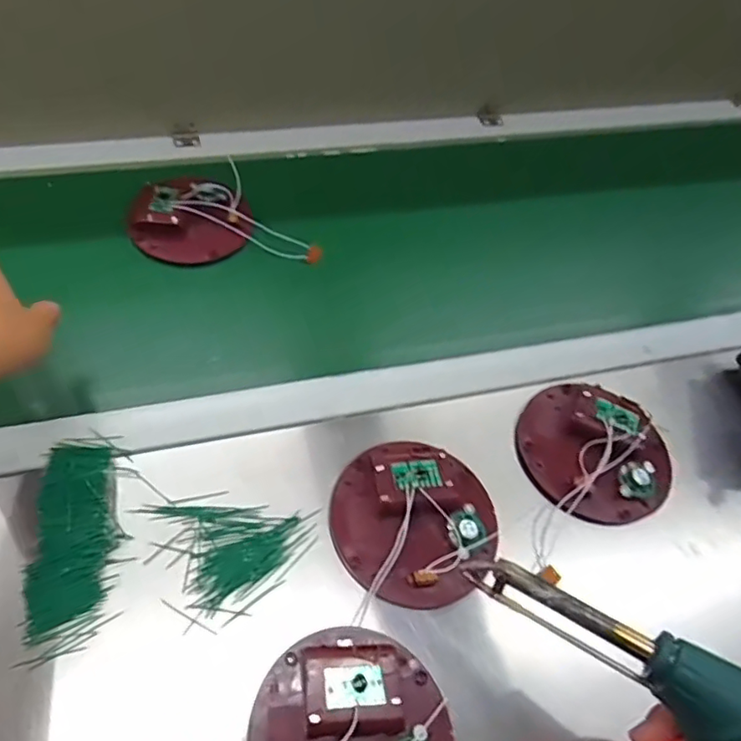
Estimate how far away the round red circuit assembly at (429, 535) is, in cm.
41.8
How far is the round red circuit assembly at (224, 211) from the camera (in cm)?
57.9
